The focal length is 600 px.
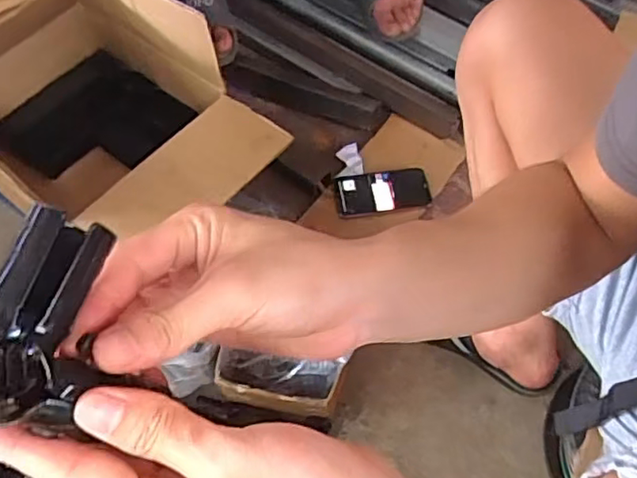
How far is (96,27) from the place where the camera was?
1.001m

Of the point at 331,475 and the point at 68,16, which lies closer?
the point at 331,475

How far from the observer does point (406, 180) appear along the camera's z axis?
0.917 metres

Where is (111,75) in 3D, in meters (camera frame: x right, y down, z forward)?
(-0.324, -0.256, 0.964)

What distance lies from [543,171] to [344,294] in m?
0.214

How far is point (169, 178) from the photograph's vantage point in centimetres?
75.7

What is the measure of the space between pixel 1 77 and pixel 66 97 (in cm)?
12.0

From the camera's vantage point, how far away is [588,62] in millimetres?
504

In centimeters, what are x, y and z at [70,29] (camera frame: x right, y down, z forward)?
(-39.3, -33.3, 98.2)

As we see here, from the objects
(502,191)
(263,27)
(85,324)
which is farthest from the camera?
(263,27)

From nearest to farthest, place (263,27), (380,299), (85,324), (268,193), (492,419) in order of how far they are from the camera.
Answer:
(85,324) < (380,299) < (492,419) < (268,193) < (263,27)

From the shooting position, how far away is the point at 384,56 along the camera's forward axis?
102.3 cm

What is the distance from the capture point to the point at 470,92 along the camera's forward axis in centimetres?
56.9

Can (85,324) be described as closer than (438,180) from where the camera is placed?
Yes

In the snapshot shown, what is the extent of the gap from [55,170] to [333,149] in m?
0.458

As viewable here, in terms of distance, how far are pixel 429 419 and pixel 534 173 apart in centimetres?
44.1

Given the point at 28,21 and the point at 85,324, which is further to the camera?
the point at 28,21

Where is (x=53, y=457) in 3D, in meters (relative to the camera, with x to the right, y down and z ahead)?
(-0.098, 0.081, 0.229)

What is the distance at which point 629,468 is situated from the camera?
1.603 feet

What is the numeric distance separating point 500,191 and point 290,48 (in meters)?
0.745

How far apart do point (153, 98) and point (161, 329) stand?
816 mm

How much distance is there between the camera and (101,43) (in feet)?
3.408

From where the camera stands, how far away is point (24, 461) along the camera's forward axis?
0.228 m
